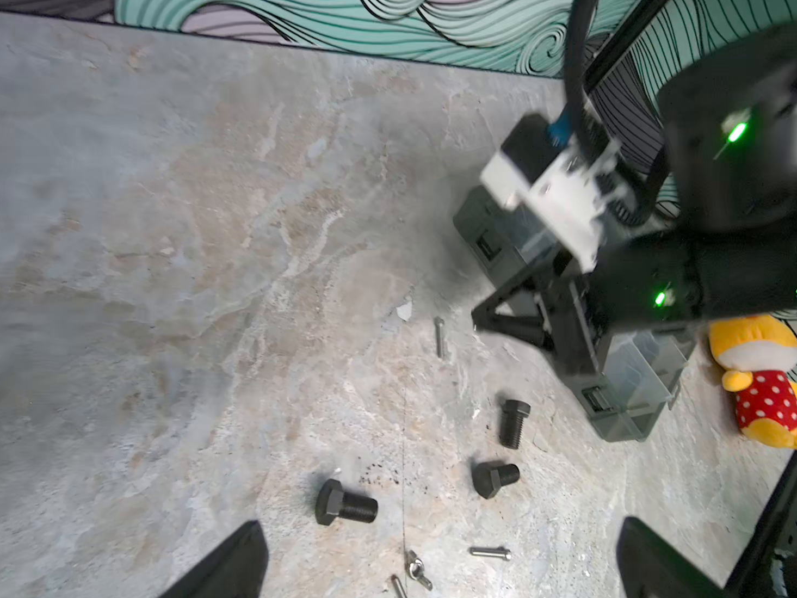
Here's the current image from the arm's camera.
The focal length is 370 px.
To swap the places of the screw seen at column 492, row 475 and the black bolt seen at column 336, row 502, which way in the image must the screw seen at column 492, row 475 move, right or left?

Left.

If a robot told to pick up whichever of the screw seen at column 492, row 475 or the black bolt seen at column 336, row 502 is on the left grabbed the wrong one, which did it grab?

The screw.

